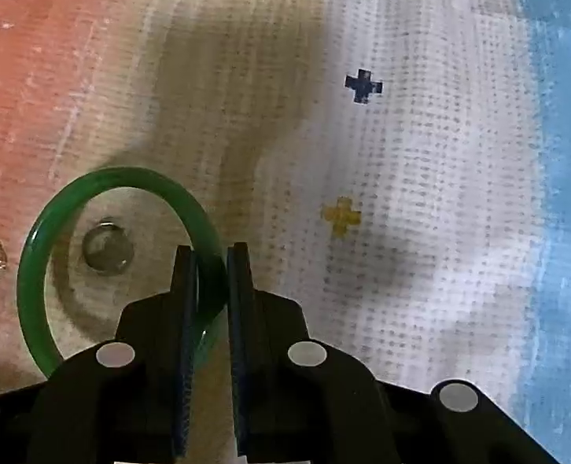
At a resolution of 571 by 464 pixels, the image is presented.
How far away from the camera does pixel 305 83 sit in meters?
0.19

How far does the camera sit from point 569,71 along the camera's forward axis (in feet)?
0.66

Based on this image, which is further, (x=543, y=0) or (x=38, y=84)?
(x=543, y=0)

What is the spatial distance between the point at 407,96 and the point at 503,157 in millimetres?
50

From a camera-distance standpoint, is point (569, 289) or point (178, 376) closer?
point (178, 376)

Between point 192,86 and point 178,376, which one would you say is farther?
point 192,86

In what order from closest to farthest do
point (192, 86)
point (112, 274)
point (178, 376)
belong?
point (178, 376)
point (112, 274)
point (192, 86)

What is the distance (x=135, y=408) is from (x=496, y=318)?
148 millimetres

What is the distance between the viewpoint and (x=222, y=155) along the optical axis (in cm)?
18.6

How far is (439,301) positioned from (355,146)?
0.07 meters

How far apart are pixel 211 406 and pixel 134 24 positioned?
16.5cm

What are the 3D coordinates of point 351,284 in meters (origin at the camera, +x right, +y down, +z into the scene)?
(0.024, 0.019, 0.177)

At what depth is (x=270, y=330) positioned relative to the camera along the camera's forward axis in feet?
0.31

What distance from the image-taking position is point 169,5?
20.0 cm

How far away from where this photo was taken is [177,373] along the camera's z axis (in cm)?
8.0

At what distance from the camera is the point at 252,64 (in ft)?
0.64

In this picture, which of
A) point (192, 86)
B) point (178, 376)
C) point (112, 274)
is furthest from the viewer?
point (192, 86)

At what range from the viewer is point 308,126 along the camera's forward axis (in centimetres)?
19.0

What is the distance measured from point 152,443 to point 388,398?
0.134 feet

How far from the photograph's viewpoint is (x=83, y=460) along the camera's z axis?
58 millimetres

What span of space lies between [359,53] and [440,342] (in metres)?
0.12

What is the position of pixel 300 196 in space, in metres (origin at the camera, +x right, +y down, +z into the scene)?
(0.006, -0.013, 0.183)

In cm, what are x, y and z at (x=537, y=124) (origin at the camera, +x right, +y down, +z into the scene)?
(11.5, -4.3, 19.4)
